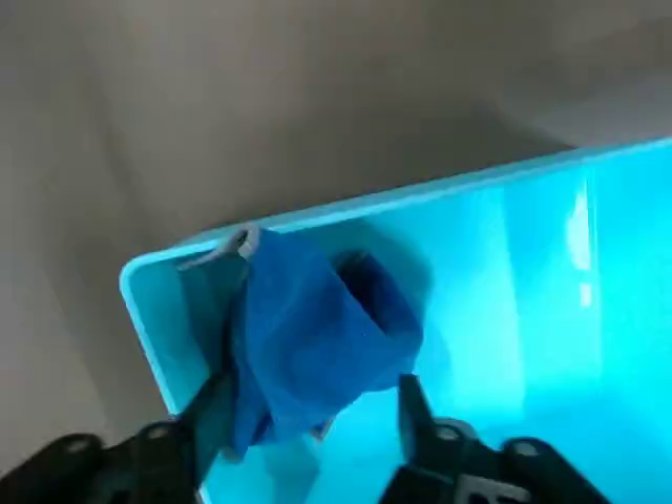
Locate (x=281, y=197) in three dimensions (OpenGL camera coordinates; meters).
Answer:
(-0.040, 0.043, -0.290)

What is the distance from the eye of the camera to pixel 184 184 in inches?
11.11

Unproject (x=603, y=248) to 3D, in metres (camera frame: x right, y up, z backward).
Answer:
(0.203, 0.007, -0.309)

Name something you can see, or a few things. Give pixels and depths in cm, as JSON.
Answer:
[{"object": "cyan box", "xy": [588, 348], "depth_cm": 33.7}]

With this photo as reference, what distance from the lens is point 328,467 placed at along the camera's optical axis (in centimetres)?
33.5

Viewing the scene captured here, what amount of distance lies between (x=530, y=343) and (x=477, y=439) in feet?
0.83

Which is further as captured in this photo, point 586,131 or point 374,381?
point 586,131

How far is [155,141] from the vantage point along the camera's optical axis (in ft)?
0.90

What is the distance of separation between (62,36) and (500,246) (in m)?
0.33

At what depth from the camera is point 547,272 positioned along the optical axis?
1.044ft

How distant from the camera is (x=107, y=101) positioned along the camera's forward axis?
26.5 centimetres

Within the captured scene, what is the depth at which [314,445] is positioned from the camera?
33.4 centimetres

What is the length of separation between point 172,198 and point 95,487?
220 millimetres

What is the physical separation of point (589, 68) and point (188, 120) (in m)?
0.28

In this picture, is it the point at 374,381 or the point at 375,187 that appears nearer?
the point at 374,381

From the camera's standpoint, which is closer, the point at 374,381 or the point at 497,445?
the point at 374,381

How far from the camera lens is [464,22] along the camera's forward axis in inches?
10.72

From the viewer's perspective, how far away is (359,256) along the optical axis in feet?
0.98
